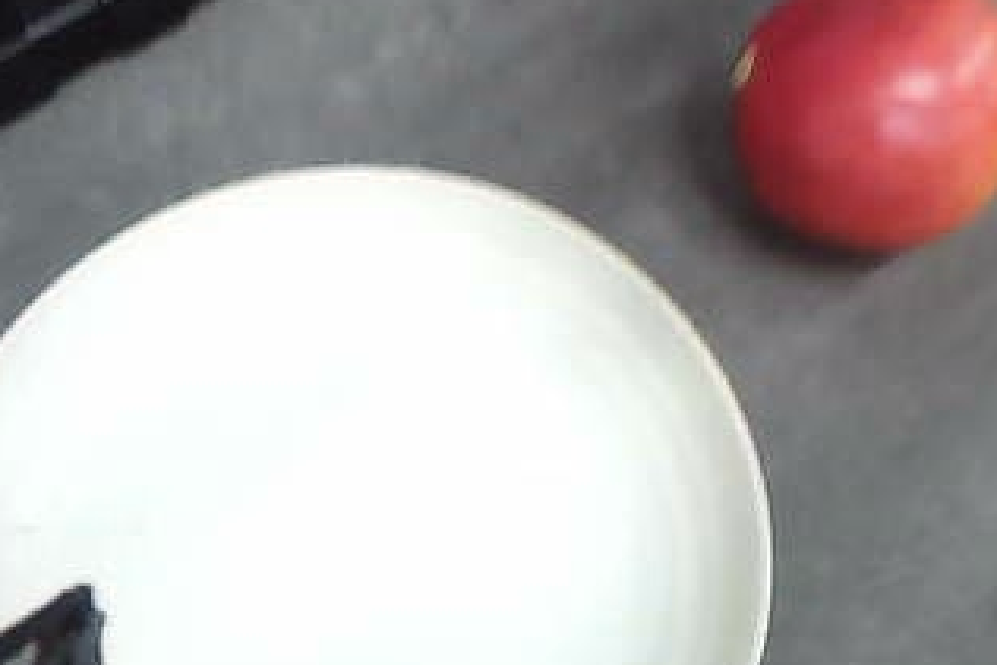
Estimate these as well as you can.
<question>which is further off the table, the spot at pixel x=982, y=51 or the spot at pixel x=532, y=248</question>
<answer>Of the spot at pixel x=982, y=51 and the spot at pixel x=532, y=248, the spot at pixel x=982, y=51 is higher.</answer>
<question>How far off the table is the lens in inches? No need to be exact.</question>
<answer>The lens's height over the table is 14 inches.</answer>
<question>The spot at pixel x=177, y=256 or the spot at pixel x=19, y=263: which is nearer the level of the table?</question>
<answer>Of the spot at pixel x=177, y=256 and the spot at pixel x=19, y=263, the spot at pixel x=19, y=263 is lower.</answer>
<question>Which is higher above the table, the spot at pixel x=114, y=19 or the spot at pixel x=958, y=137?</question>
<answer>Of the spot at pixel x=114, y=19 and the spot at pixel x=958, y=137, the spot at pixel x=958, y=137 is higher.</answer>
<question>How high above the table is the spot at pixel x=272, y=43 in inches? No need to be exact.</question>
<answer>Measured up from the table, the spot at pixel x=272, y=43 is at 0 inches.</answer>
